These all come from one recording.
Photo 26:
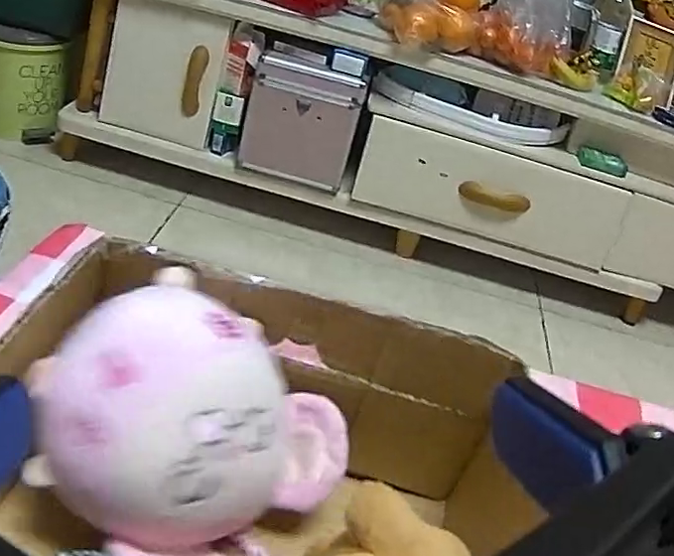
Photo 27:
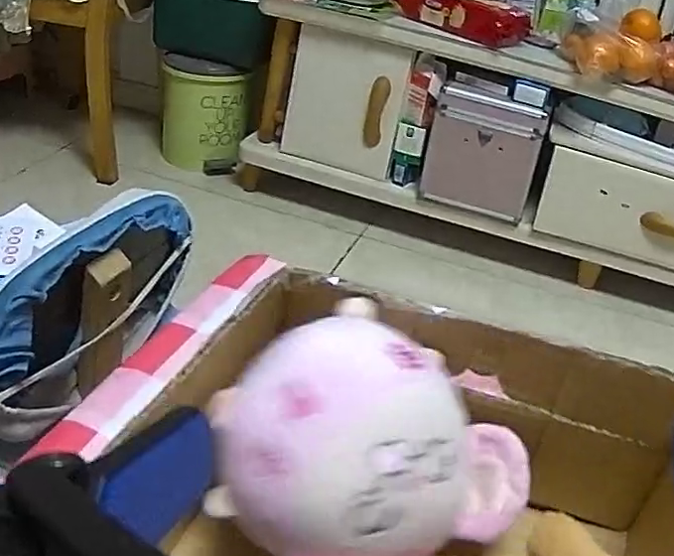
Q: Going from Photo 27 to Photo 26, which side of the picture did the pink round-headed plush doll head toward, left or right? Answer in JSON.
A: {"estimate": "left"}
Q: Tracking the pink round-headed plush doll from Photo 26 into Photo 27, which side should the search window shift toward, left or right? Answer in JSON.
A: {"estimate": "right"}
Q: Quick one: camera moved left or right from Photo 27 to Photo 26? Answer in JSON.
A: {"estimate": "right"}
